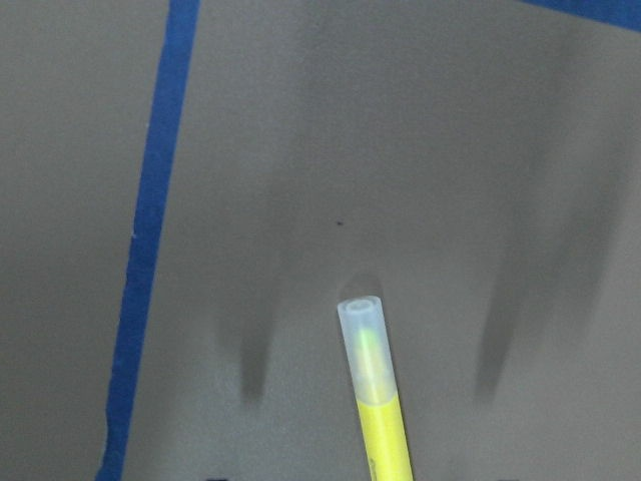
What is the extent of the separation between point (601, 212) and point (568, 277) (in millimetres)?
26

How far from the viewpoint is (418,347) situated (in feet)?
0.58

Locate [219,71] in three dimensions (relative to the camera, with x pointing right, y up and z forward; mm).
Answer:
(-34, 56, 155)

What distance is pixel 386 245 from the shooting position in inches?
6.61

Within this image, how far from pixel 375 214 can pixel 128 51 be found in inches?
3.93

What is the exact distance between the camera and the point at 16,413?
17.7 centimetres

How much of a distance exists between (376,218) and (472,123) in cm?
4.7

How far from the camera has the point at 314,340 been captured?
0.572 ft

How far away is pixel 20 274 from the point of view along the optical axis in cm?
16.7

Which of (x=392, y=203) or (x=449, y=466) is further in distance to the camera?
(x=449, y=466)

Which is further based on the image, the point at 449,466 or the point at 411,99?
the point at 449,466

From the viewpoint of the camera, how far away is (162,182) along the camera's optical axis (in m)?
0.16

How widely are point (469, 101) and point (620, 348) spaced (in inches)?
4.41

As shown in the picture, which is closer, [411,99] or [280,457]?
[411,99]

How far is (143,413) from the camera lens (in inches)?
7.02

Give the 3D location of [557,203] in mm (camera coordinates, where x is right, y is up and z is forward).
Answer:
(85, 13, 166)

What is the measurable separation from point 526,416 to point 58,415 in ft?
0.60

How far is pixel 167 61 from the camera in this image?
15.4 centimetres

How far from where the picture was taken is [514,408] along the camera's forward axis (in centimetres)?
18.2

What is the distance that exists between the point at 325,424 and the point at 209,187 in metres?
0.10

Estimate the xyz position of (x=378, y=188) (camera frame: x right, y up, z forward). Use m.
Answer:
(0.020, 0.018, 0.164)
